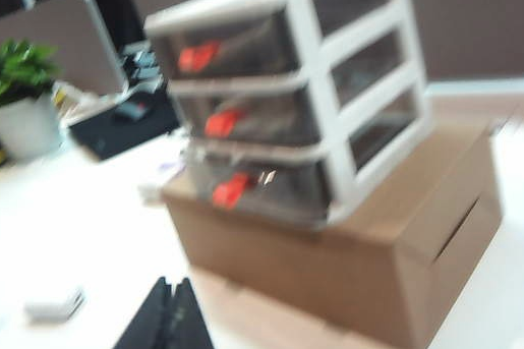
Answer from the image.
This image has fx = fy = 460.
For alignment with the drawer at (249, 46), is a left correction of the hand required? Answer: No.
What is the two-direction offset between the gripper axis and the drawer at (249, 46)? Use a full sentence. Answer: The sideways and vertical offset from the gripper's axis to the drawer at (249, 46) is 2.4 cm to the right and 3.0 cm down.
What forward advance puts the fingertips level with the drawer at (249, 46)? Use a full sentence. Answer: Depth-wise, along the approach, the drawer at (249, 46) lies in front of the fingers by 20.2 cm.
